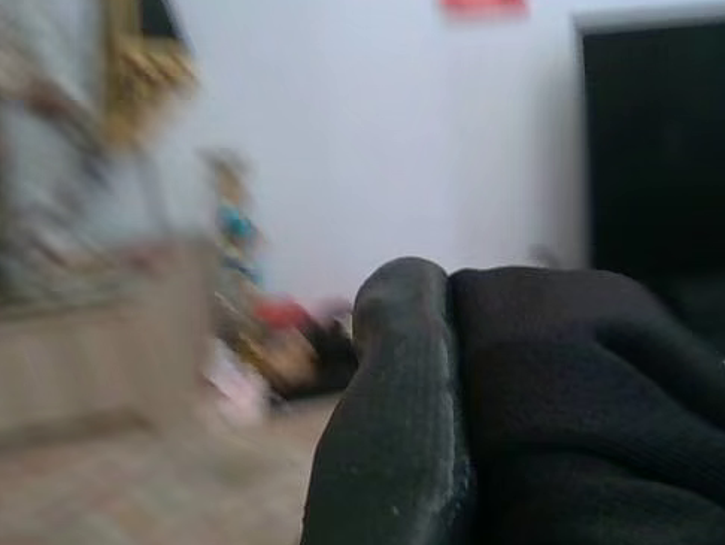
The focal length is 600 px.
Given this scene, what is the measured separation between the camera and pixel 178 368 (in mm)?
895

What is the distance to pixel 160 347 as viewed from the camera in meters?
0.855

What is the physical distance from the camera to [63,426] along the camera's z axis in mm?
829

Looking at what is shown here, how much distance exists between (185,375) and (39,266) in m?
0.290

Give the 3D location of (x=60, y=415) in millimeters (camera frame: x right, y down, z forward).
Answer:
(-402, 192, 827)

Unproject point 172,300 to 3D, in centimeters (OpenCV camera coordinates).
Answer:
(-28.5, 4.3, 92.2)

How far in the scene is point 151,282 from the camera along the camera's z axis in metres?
0.858

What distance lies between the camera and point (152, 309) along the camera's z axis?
2.787 feet

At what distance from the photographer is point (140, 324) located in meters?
0.815

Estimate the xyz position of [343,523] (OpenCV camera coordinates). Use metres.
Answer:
(-0.003, 0.046, 0.109)

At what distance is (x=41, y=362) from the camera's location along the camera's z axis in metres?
0.816

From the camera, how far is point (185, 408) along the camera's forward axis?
89.1cm

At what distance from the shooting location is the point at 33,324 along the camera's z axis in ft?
2.649
